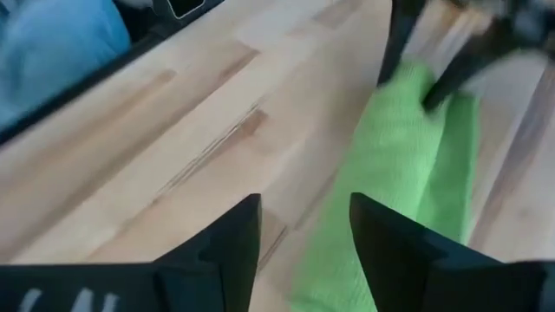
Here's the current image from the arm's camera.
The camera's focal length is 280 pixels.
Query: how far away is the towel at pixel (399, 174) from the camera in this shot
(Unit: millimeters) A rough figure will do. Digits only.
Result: 177
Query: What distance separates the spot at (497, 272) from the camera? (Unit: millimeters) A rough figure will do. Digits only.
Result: 42
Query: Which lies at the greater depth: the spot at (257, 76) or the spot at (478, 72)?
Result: spot at (257, 76)
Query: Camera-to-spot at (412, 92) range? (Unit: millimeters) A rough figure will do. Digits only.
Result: 208
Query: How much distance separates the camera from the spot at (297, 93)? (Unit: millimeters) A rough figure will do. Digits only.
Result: 237
